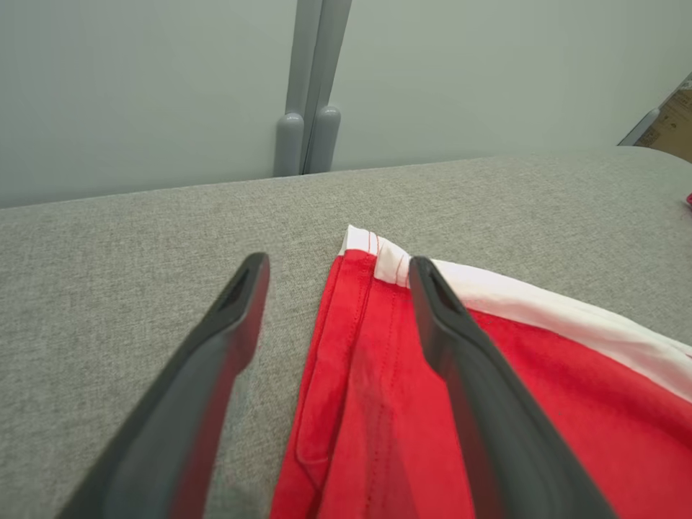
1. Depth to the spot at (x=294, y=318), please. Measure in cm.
Maybe 15.8 cm.
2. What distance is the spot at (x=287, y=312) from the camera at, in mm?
Its depth is about 159 mm.
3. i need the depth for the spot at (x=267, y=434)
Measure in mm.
I'd say 126 mm.
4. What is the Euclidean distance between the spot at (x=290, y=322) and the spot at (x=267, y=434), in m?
Looks like 0.046 m.
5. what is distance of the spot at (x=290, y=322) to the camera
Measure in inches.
That's 6.2 in.
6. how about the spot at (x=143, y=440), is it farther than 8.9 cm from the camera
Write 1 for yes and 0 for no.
0
